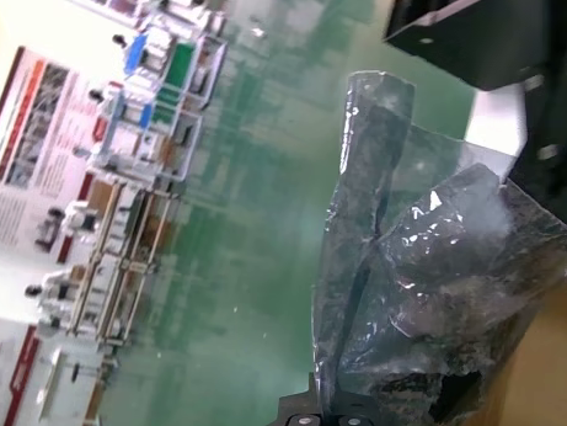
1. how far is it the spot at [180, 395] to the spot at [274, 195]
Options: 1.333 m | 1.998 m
1.998 m
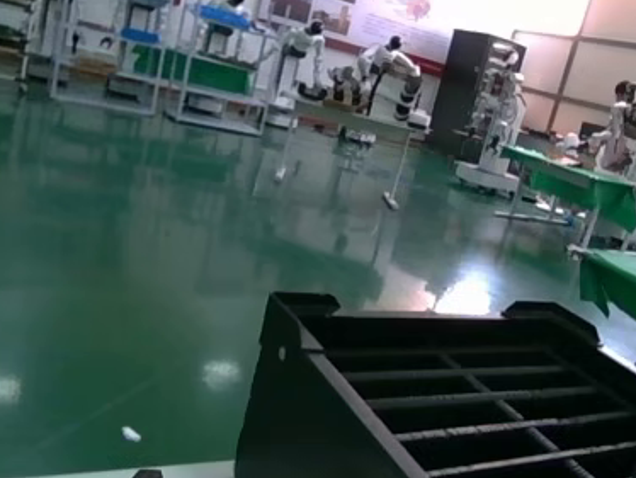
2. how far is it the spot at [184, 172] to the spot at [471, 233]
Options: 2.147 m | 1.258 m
2.147 m
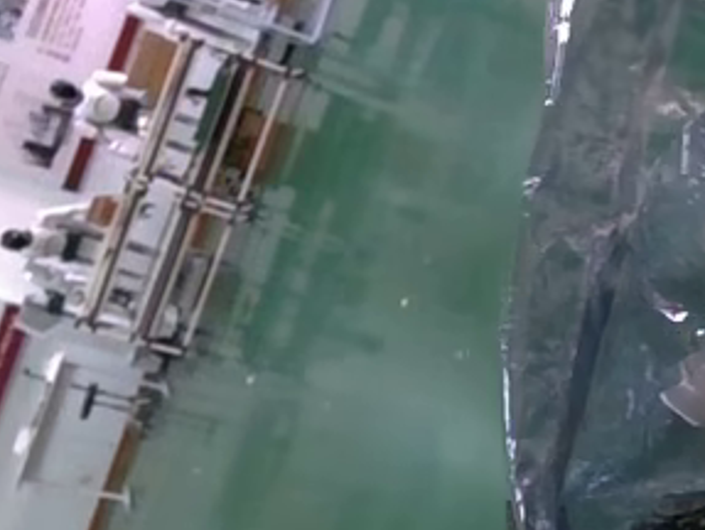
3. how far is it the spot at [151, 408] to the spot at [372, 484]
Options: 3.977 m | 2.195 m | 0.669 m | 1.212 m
3.977 m
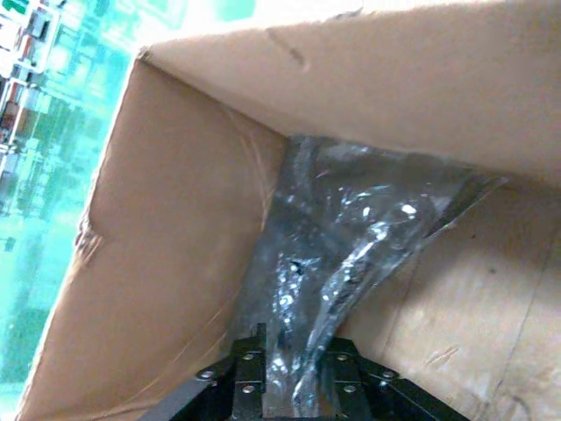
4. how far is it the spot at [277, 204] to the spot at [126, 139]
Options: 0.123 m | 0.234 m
0.123 m
